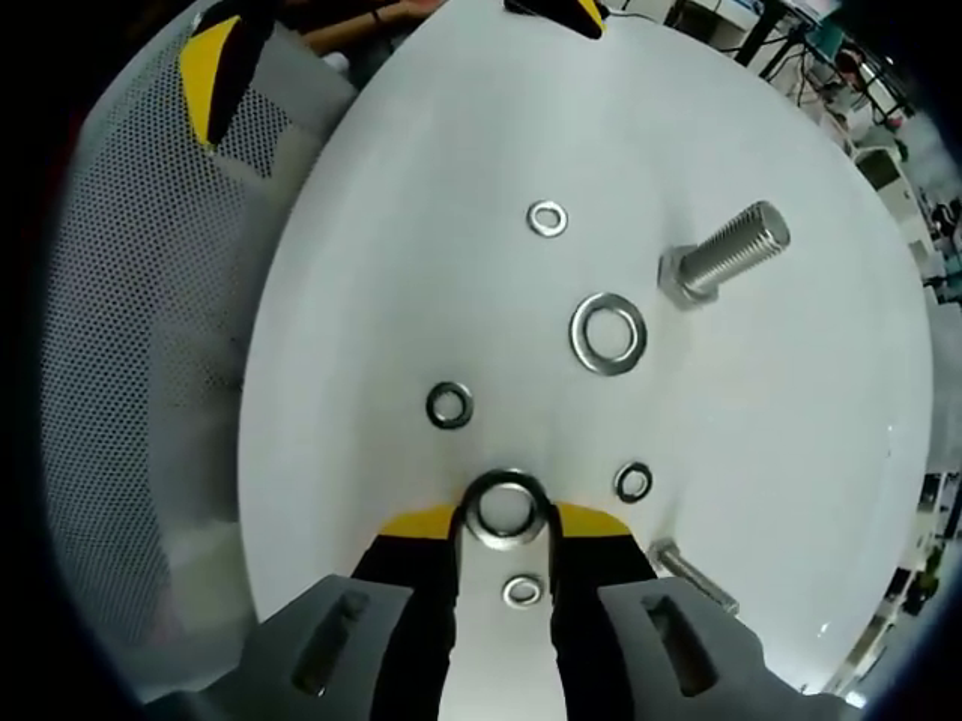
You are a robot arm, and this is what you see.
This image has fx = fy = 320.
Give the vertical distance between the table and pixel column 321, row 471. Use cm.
0.0 centimeters

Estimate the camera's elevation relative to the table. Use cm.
12.9 centimeters

